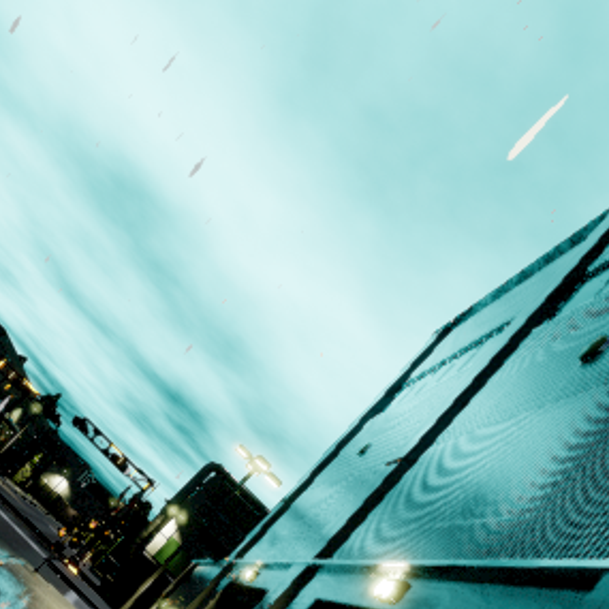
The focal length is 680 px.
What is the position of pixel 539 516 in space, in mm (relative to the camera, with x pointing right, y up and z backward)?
(2197, -2056, -6787)

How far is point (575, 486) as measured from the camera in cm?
678

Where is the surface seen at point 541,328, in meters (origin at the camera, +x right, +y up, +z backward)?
(4.07, -0.58, -13.38)

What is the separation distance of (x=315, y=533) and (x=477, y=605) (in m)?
8.04

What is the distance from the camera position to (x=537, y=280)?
17.8m

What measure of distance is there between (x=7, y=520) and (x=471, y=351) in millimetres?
34666

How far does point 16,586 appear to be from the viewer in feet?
61.3

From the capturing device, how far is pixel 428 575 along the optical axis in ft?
23.8

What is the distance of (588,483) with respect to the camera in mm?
6626

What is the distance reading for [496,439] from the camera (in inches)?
388

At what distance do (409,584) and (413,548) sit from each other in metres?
1.04

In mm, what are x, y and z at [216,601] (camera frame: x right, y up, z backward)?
(-2216, -7762, -16761)

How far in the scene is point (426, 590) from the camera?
720cm

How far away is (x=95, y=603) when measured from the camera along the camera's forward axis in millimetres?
38124

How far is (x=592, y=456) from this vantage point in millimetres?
7083
